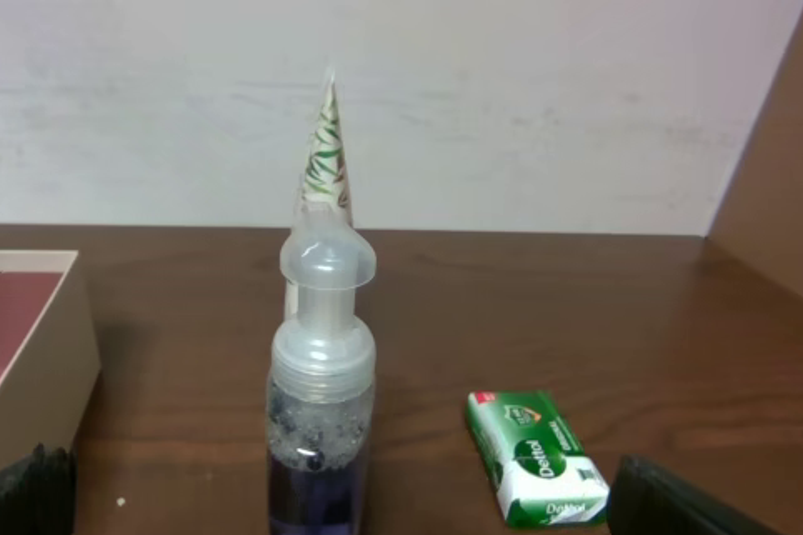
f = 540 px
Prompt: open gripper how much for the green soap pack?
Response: 54 mm

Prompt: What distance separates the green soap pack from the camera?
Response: 282 mm

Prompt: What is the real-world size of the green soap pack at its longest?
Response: 84 mm

